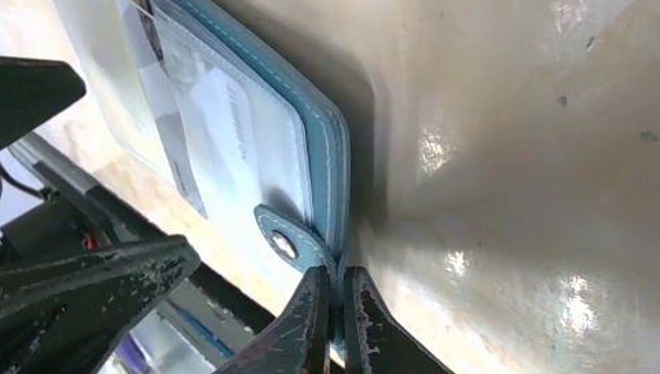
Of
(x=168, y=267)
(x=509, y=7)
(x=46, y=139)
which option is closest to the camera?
(x=509, y=7)

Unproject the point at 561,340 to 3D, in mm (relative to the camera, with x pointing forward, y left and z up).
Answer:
(116, -46, -31)

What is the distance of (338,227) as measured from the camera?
135 millimetres

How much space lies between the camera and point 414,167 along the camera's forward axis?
12.2cm

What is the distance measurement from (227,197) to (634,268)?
11.9 cm

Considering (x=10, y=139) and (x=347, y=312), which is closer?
(x=347, y=312)

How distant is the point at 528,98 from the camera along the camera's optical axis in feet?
0.29

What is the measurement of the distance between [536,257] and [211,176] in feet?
0.34

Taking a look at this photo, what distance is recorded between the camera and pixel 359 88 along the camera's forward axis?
0.12m

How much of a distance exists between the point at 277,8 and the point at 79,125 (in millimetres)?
282

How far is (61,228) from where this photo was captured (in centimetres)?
53.3

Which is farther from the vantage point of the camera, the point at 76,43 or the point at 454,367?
the point at 76,43

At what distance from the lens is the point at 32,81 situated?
0.19 metres

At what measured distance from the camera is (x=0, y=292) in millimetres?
125

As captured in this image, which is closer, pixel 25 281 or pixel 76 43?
pixel 25 281

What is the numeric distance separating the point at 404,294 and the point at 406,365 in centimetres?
7.3

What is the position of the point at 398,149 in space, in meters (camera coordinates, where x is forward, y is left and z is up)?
(0.123, -0.014, 0.008)

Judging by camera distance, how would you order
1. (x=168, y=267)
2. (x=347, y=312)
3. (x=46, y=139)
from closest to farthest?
(x=347, y=312)
(x=168, y=267)
(x=46, y=139)

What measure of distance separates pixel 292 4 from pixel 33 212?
1.609ft

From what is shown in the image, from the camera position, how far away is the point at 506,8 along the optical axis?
0.273 feet

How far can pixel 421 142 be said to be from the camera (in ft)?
0.38

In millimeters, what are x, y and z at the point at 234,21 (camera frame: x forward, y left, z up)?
(137, 21, 38)

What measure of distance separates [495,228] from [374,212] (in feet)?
0.13
